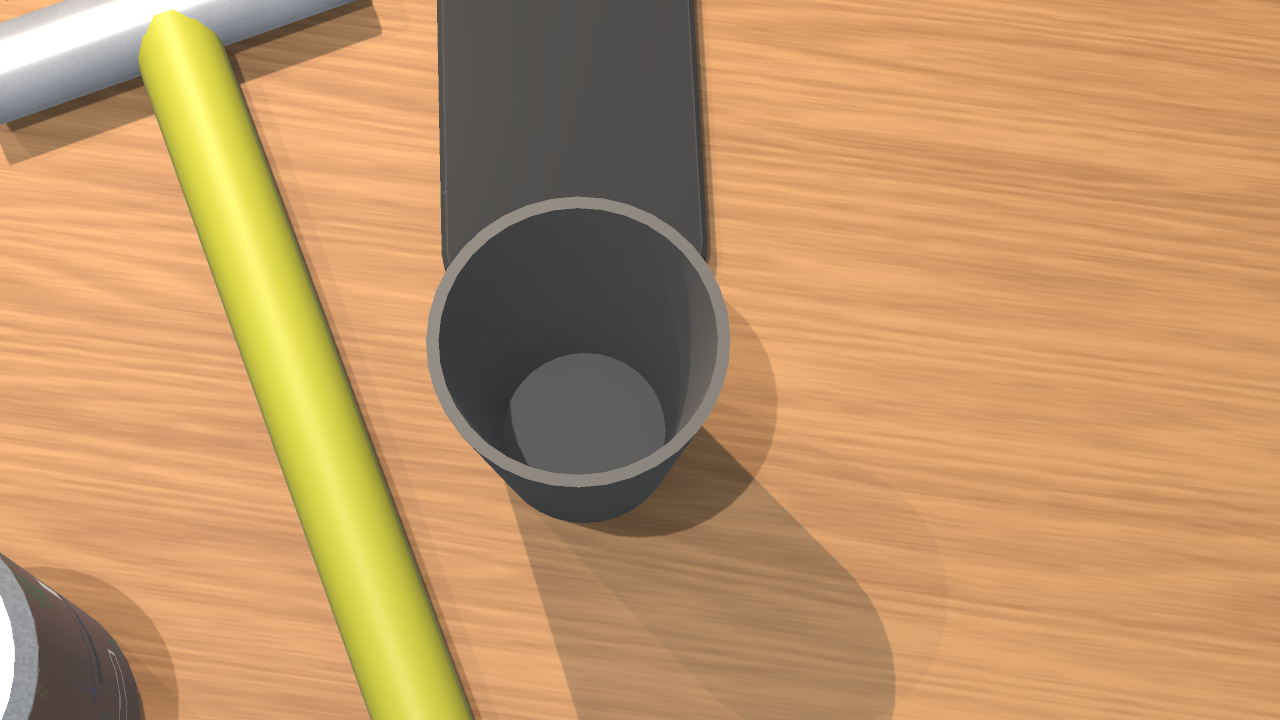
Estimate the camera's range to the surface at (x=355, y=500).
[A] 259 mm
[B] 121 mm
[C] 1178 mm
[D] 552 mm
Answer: D
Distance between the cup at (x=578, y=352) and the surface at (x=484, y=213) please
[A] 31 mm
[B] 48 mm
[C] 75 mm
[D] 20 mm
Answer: B
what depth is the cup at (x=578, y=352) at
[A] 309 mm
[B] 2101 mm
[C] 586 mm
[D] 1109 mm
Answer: C
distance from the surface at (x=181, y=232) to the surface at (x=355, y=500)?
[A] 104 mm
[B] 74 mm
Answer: A
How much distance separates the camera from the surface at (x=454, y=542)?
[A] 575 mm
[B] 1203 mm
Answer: A
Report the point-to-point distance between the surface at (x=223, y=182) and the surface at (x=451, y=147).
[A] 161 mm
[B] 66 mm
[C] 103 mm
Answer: B
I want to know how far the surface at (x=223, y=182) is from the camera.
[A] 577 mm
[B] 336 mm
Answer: A
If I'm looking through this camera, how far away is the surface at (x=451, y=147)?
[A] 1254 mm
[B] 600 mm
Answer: B
